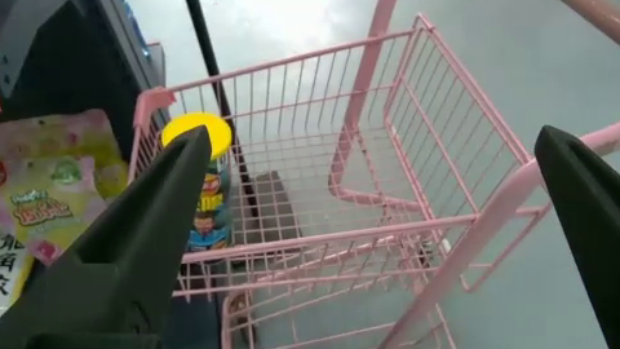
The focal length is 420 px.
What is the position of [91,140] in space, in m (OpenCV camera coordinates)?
(-0.335, -0.053, 0.668)

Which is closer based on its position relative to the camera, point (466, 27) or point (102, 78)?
point (102, 78)

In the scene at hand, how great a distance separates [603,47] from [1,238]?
2.27 m

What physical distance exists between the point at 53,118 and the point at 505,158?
1.27 m

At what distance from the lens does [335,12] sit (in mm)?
2134

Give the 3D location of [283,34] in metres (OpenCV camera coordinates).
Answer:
(-0.130, -0.677, 2.030)

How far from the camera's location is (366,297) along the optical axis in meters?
1.09

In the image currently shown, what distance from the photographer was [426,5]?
83.39 inches

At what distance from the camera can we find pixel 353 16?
2.10 meters

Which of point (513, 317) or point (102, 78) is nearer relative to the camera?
point (102, 78)

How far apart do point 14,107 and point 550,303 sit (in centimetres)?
124.0

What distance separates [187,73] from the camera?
6.425 feet

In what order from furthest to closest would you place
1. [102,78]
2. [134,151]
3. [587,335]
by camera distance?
[587,335] → [102,78] → [134,151]

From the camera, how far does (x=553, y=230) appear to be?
1.18 m

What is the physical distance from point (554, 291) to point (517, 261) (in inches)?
4.47

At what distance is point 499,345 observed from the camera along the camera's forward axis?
101.9 cm

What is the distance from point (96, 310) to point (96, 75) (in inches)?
28.12

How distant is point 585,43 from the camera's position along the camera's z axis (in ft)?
6.11

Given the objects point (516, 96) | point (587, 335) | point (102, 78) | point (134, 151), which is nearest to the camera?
point (134, 151)

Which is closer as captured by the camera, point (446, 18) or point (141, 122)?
point (141, 122)

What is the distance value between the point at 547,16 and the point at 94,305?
7.973 ft

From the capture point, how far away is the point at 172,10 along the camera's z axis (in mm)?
2271

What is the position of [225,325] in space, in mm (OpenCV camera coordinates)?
(-198, 353, 1023)
